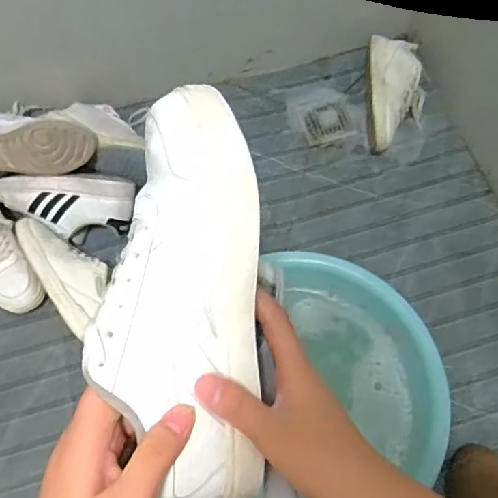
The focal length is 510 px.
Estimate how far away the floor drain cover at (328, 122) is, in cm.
98.4
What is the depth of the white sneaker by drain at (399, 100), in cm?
94.3
